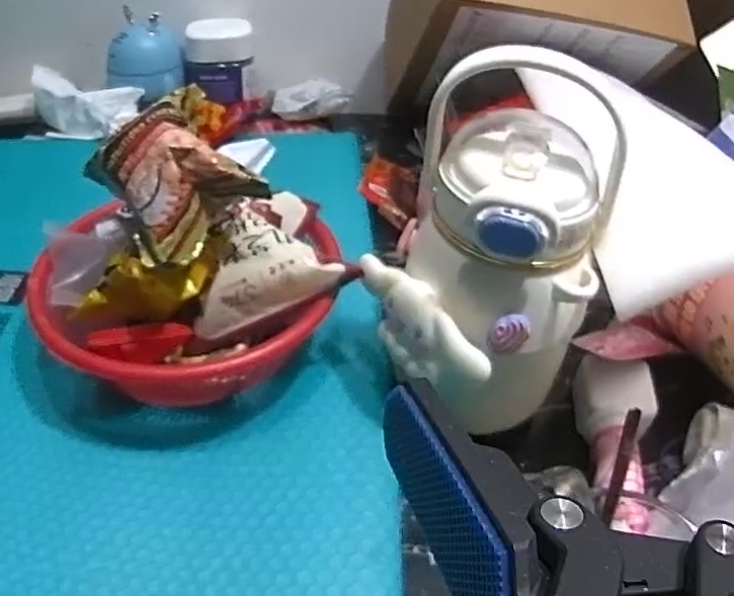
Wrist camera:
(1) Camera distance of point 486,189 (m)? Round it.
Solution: Around 0.26 m
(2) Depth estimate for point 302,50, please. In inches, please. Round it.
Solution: Around 25 in
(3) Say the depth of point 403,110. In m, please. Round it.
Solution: Around 0.62 m
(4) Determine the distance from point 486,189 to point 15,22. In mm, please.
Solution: Around 588 mm
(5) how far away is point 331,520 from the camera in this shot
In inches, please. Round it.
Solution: Around 11 in
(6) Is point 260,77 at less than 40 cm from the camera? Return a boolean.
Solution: False
